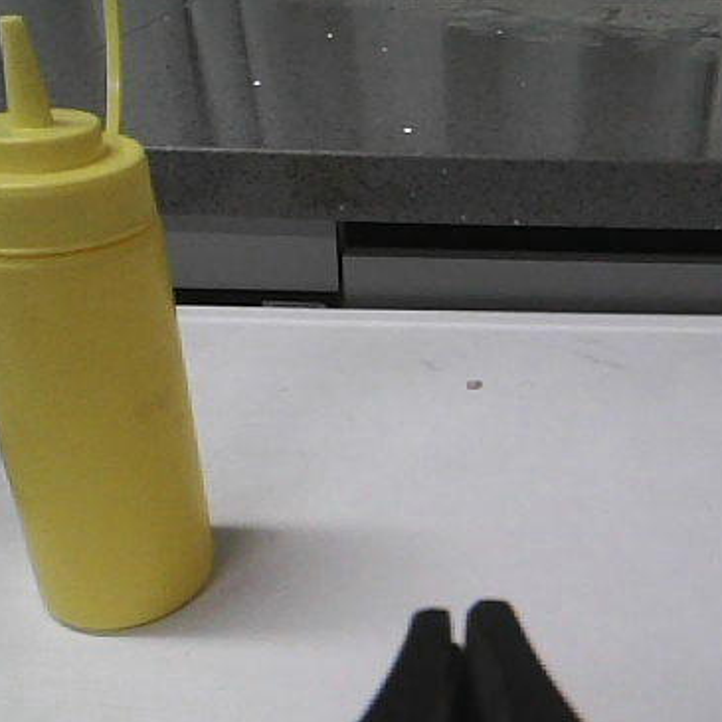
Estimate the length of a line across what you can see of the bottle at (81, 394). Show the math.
Actual size ≈ 19.7 cm
Endpoints: (11, 17), (124, 625)
Size in the image = √((124 − 11)² + (625 − 17)²) = 618 px
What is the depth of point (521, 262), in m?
0.575
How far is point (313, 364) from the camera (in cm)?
52.1
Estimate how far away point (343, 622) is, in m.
0.352
